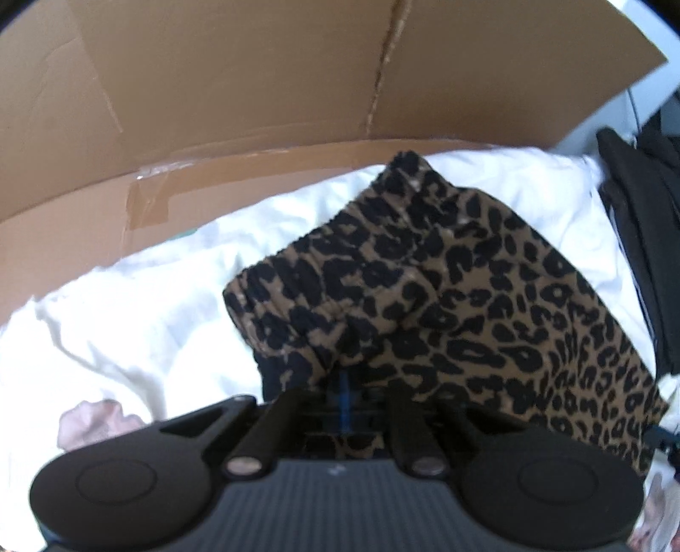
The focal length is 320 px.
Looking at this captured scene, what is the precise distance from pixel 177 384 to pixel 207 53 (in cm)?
23.6

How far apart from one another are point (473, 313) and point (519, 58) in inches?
8.37

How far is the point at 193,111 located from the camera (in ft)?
0.70

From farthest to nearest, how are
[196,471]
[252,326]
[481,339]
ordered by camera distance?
[481,339], [252,326], [196,471]

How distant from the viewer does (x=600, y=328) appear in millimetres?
198

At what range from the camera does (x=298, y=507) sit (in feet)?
0.16

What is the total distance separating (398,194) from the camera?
0.585 ft

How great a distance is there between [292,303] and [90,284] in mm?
155

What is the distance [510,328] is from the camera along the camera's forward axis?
0.629 ft

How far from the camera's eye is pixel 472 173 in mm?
219

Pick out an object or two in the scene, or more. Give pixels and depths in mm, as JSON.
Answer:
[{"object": "leopard-print garment", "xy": [446, 297], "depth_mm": 189}, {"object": "tall cardboard sheet", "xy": [276, 85], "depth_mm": 208}, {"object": "white sheet", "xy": [140, 306], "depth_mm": 178}]

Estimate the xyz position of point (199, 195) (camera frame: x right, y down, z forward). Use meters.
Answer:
(-0.119, -0.088, 0.242)

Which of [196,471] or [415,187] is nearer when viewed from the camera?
[196,471]

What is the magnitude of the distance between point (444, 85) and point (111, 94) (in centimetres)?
27.6

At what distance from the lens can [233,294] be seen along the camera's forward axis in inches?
6.40

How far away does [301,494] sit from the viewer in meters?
0.05

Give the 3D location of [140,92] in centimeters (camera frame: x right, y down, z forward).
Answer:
(-15.9, -16.5, 17.4)

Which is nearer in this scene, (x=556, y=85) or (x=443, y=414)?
(x=443, y=414)
